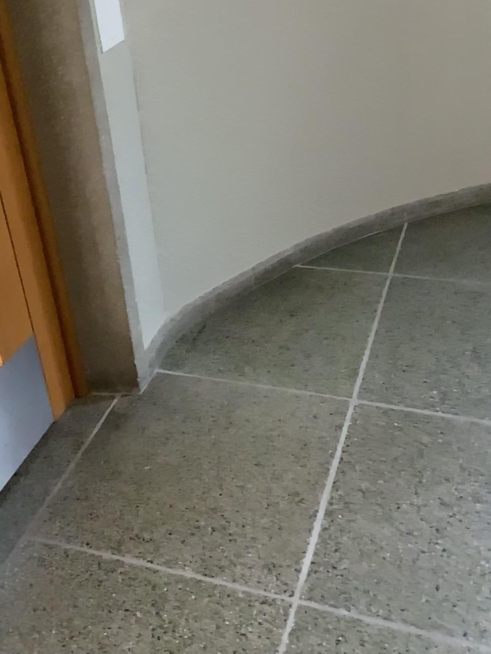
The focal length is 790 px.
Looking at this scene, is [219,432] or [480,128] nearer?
[219,432]

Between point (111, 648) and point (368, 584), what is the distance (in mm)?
560

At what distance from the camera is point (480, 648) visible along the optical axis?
1625mm

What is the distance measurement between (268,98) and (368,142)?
539 millimetres

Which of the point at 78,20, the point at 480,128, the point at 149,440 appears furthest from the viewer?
the point at 480,128

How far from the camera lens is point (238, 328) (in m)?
2.62

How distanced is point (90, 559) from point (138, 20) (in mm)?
1393

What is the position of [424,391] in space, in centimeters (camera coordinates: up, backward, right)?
(-18, -230, 51)

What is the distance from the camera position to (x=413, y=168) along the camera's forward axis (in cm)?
310

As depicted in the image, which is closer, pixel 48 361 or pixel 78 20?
pixel 78 20

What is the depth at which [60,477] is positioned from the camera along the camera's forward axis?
2.08m

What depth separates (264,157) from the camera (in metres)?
2.66

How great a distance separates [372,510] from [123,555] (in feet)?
1.97

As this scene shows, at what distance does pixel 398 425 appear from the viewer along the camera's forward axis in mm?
2189

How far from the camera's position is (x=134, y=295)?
2.28m

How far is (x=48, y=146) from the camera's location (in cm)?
195

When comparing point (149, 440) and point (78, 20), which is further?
point (149, 440)

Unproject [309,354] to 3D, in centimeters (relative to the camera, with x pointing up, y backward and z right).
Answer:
(-9, -248, 20)

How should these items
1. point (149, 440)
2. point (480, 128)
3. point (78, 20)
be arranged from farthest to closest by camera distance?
point (480, 128)
point (149, 440)
point (78, 20)

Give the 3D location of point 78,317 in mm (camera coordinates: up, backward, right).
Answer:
(27, -2222, -474)

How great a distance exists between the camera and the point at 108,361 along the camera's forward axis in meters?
2.30

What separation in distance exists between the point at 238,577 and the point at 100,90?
1.20m

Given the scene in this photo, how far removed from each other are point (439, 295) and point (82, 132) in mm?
1390
